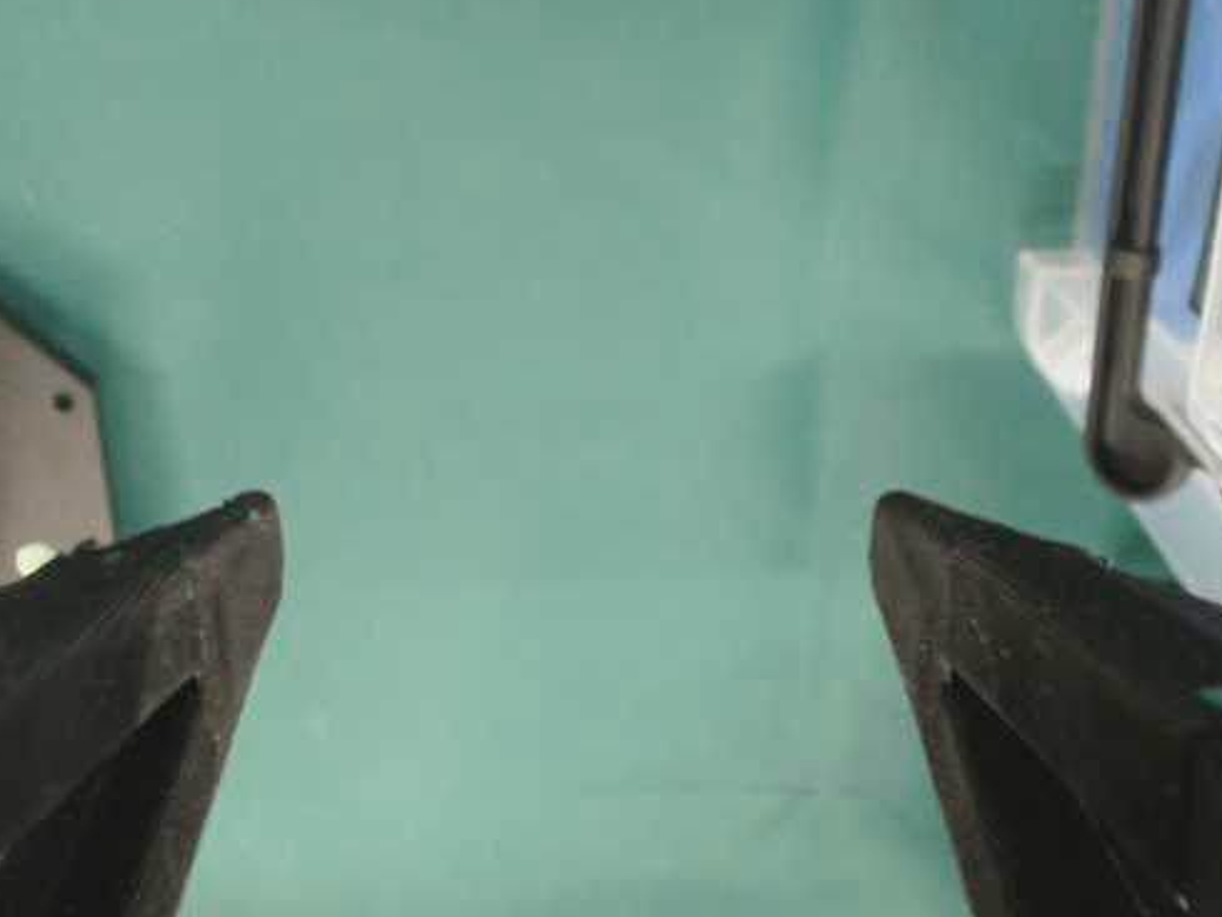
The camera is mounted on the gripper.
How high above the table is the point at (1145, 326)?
~10.0cm
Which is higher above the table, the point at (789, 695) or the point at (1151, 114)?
The point at (1151, 114)
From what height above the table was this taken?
~37.8cm
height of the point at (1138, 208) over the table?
~9.9cm
